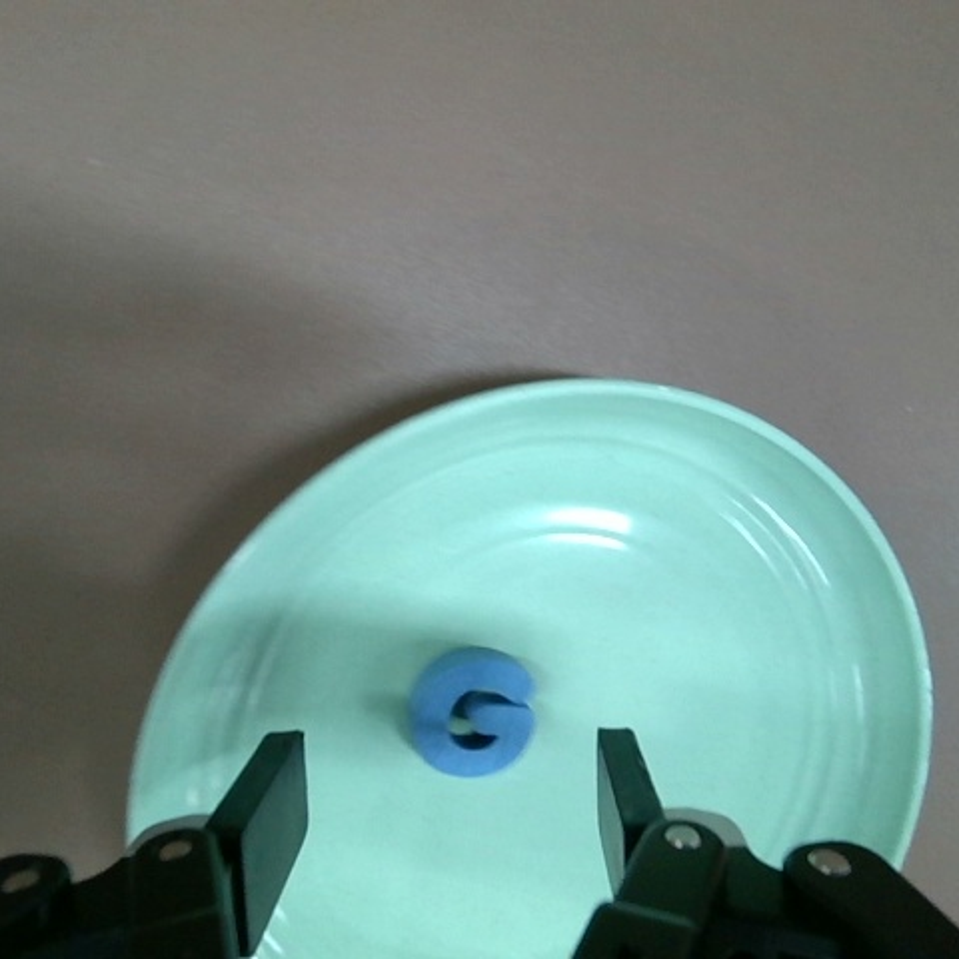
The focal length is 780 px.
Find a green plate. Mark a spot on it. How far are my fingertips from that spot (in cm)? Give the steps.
Where the fingertips would meet: pixel (449, 764), depth: about 16.4 cm
Green plate: pixel (692, 588), depth: about 20.0 cm
Ahead = object depth - fingertip depth = 20.0 - 16.4 = 3.6 cm
Right of the fingertips: about 6.0 cm
Down from the fingertips: about -3.2 cm
Total distance = sqrt(ahead^2 + right^2 + down^2) = sqrt(3.6^2 + 6.0^2 + (-3.2)^2) = 7.7 cm
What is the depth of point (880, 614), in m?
0.202
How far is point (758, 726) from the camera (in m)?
0.211
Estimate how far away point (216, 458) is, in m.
0.173
